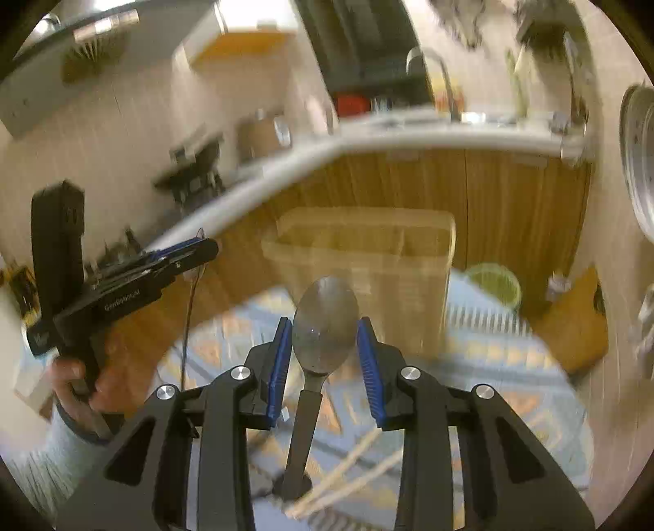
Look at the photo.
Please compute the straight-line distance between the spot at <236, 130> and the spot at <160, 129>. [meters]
approximately 0.398 meters

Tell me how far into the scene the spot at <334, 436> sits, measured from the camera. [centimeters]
approximately 22.1 centimeters

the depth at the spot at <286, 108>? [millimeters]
approximately 1362 millimeters

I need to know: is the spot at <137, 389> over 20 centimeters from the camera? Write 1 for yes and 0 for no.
1

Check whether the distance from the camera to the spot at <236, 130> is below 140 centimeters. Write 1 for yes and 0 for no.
1

